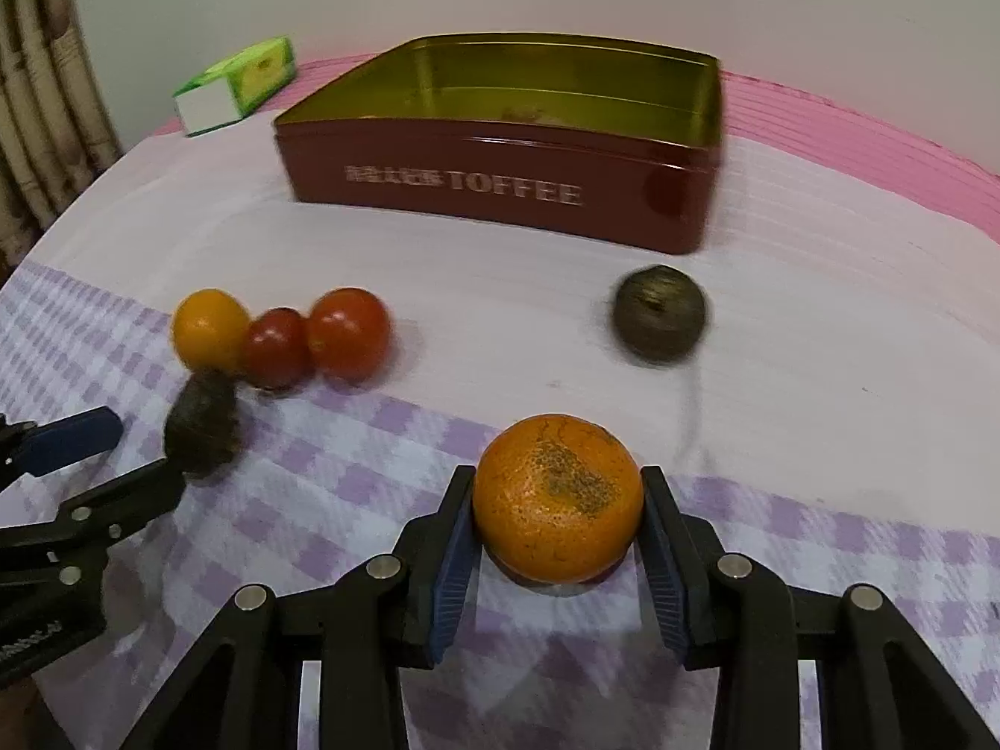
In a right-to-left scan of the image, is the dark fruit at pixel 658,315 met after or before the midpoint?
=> before
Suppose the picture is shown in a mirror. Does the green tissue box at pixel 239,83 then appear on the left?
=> no
